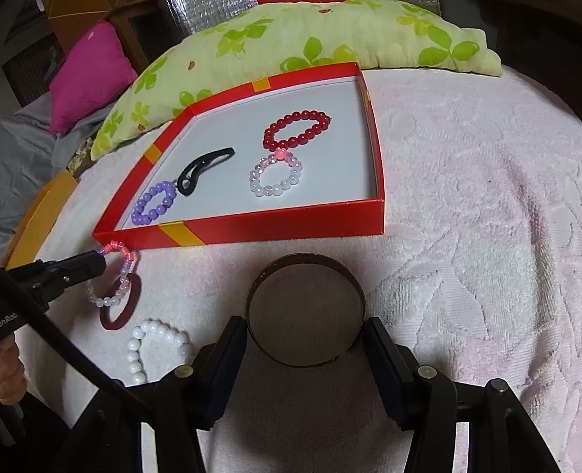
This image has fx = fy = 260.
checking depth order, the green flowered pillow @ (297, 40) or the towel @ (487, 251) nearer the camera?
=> the towel
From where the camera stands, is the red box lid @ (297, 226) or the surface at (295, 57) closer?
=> the red box lid @ (297, 226)
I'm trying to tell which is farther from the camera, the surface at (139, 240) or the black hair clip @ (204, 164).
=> the black hair clip @ (204, 164)
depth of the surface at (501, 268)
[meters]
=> about 0.114 metres
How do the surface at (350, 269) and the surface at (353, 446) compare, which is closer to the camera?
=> the surface at (353, 446)
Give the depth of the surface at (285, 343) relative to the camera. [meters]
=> about 0.125 metres
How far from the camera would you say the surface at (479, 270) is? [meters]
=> about 0.118 metres
